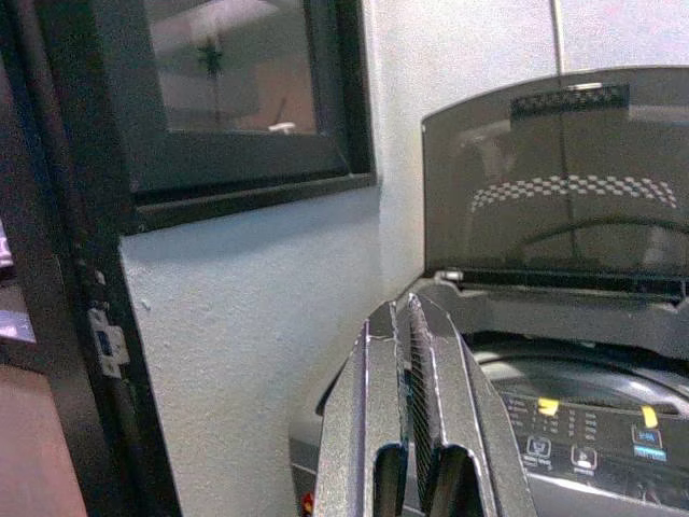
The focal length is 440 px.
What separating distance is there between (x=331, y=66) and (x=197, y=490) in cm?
69.8

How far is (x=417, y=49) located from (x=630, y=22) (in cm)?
34.0

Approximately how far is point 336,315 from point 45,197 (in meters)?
0.498

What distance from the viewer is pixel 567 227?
0.666 metres

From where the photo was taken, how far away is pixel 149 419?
46.7 centimetres

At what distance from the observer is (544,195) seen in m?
0.673

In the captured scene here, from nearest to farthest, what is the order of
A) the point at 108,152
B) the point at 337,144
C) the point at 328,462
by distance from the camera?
the point at 328,462, the point at 108,152, the point at 337,144

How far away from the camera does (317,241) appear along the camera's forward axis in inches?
28.61

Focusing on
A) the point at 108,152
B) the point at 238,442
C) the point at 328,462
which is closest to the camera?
the point at 328,462

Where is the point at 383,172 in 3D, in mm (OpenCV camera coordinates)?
(73, -172, 882)

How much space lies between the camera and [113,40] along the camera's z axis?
40.6 centimetres

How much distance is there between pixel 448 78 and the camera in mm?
793

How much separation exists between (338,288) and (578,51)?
540 mm

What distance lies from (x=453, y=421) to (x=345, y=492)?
21mm

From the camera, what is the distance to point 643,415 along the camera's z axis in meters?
0.419

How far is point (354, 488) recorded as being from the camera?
2.59 inches

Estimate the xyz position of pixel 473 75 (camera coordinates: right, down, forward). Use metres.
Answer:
(0.223, -0.324, 0.770)

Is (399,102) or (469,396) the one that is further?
(399,102)

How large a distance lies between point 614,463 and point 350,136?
0.643m

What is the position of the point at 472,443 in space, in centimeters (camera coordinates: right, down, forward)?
(2.0, 2.9, 6.9)

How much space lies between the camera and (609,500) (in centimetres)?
34.2

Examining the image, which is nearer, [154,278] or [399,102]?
[154,278]
